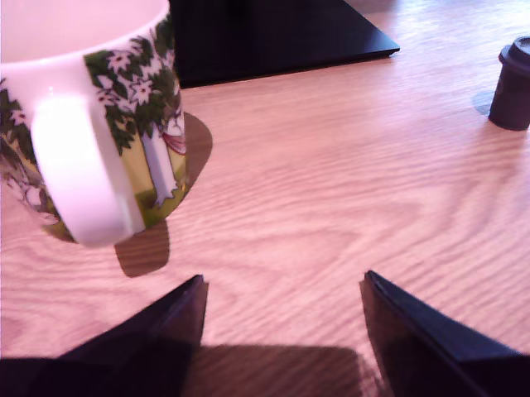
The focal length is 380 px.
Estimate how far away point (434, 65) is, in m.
0.272
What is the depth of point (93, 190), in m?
0.100
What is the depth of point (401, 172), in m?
0.189
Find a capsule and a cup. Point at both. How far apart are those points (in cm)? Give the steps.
Capsule: at (513, 85), depth ≈ 19.6 cm
Cup: at (92, 125), depth ≈ 10.4 cm
Offset across the image ≈ 18.1 cm
Depth offset = 19.6 - 10.4 = 9.2 cm
Total distance = √(offset across the image² + depth offset²) = √(18.1² + 9.2²) = 20.3 cm
